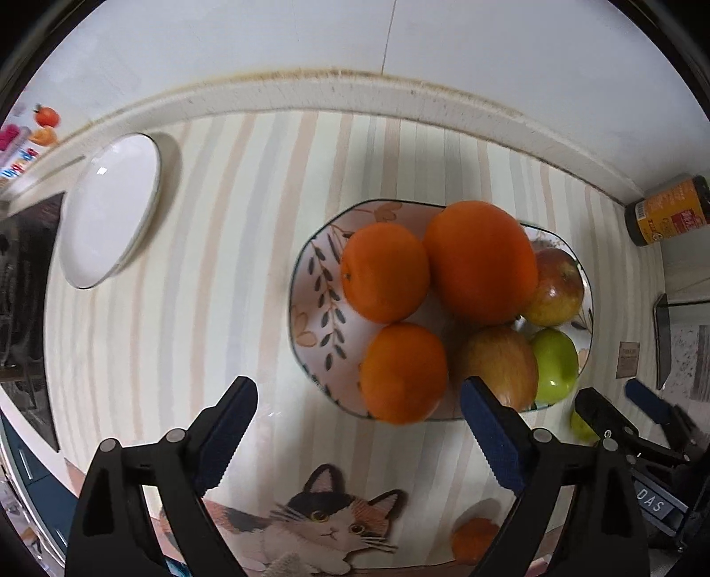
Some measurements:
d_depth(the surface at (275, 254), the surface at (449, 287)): 5.3 centimetres.
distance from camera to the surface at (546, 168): 23.2 centimetres.
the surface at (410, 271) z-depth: 14.9 centimetres.
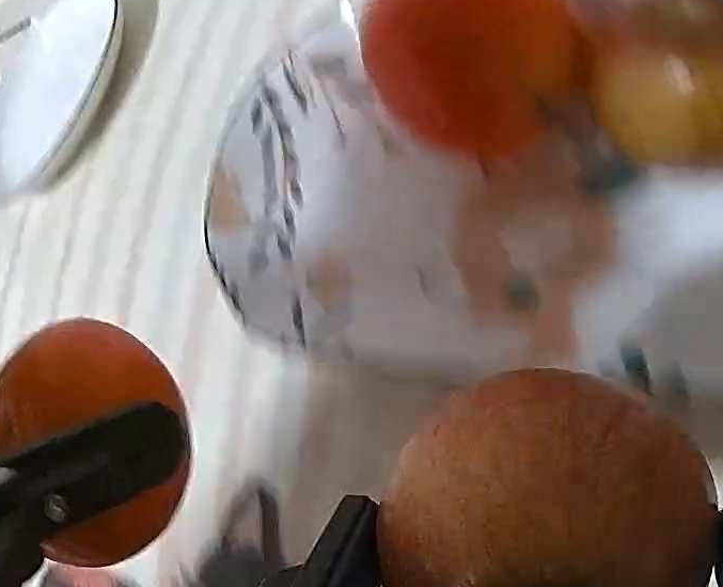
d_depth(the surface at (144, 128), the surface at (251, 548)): 10.7 centimetres.
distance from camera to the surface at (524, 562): 8.6 centimetres.
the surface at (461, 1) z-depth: 18.5 centimetres.
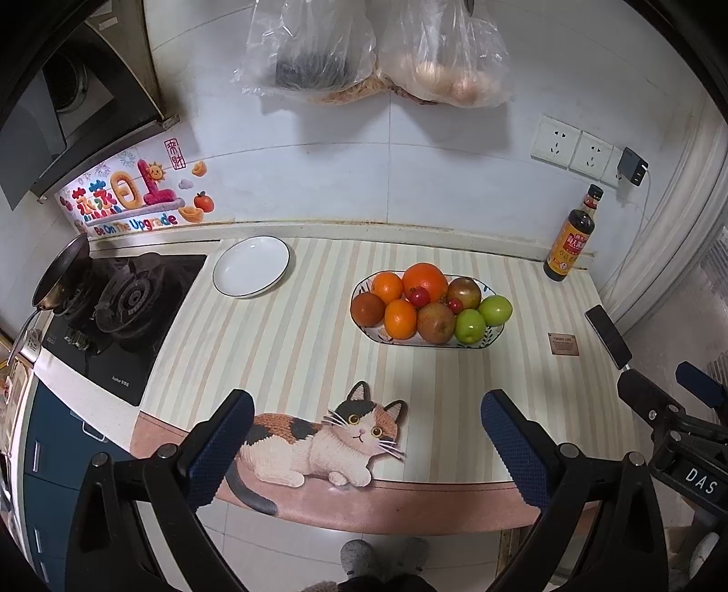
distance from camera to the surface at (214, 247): 62.6 centimetres.
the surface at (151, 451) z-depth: 34.1 centimetres.
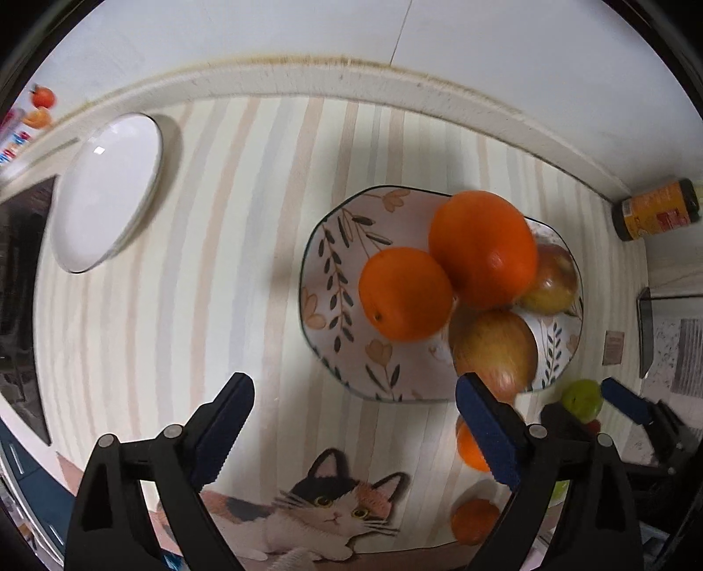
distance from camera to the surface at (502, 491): 21.8 centimetres.
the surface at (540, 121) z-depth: 19.3 centimetres.
